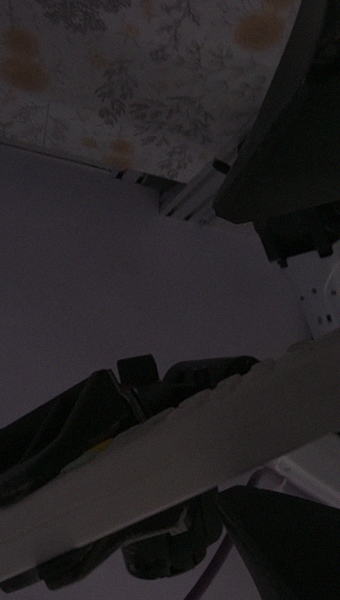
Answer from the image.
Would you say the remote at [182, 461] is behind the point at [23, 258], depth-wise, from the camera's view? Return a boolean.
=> False
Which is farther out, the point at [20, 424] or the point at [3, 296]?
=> The point at [3, 296]
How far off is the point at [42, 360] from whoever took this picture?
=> 0.641 m
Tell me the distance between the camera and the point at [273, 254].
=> 0.459 m
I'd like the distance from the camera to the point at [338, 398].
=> 0.109 m
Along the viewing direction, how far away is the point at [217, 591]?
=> 0.678 m
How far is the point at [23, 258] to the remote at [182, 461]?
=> 0.586 m
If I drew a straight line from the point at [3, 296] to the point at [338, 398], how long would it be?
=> 0.589 m
